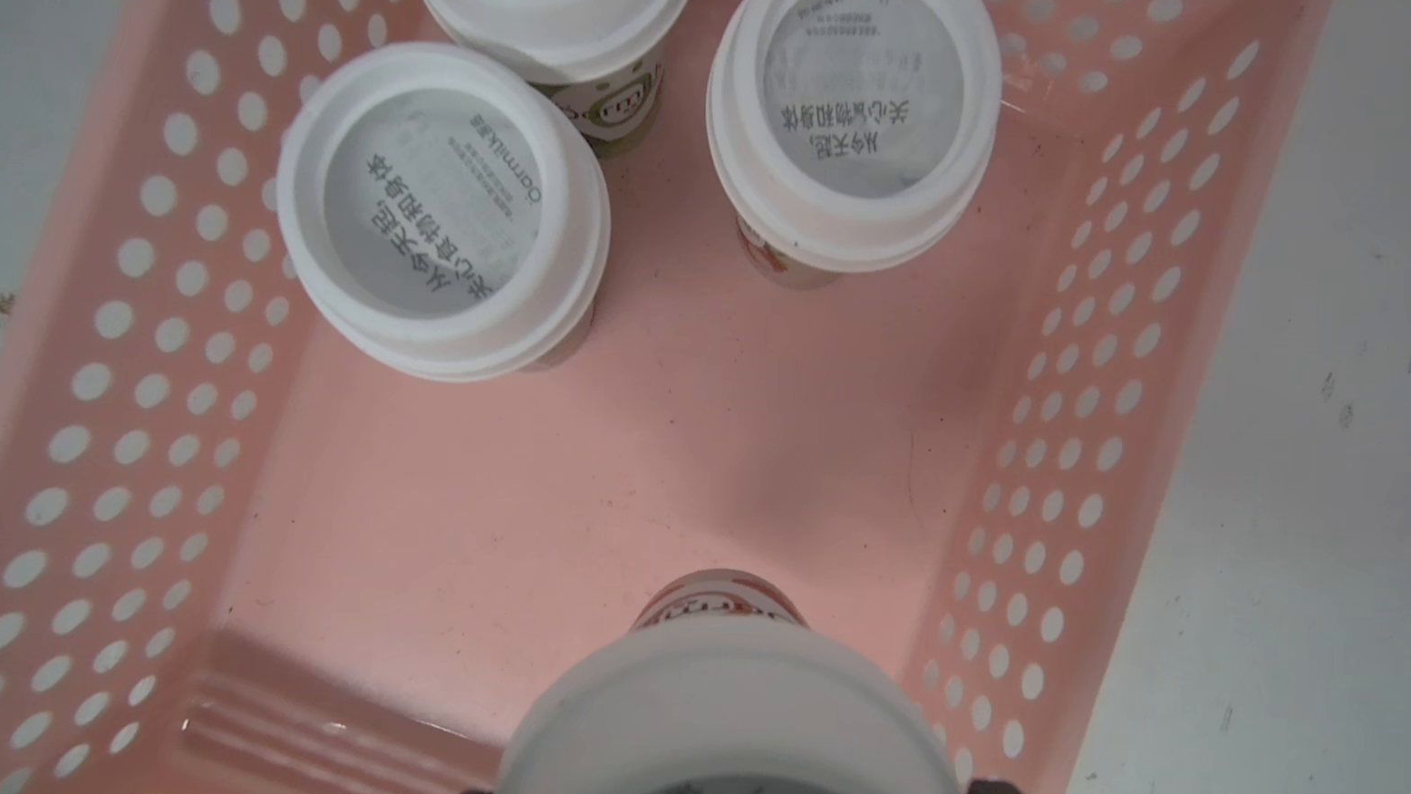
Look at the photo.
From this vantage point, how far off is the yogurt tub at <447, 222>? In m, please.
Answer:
0.140
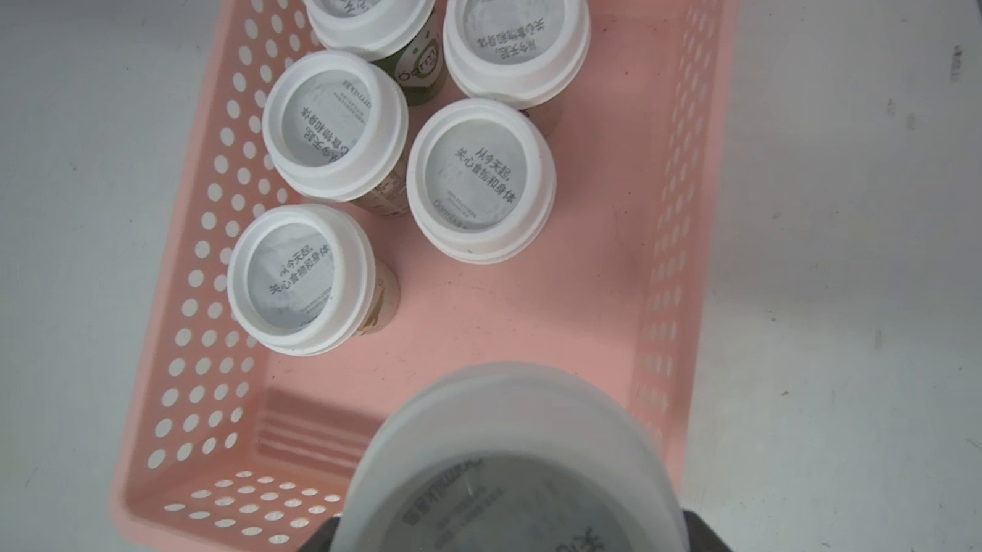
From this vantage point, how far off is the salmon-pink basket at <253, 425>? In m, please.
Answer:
0.272
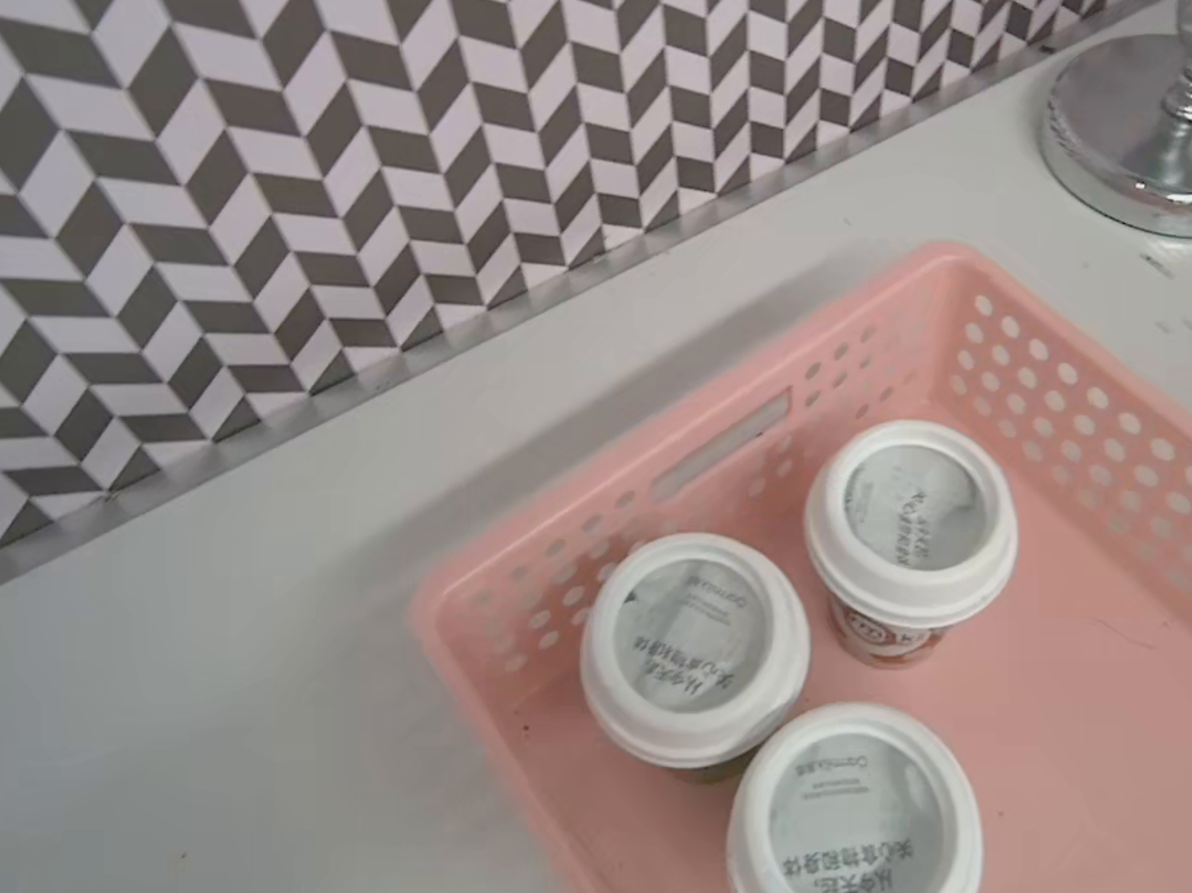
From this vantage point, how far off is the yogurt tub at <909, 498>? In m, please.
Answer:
0.317
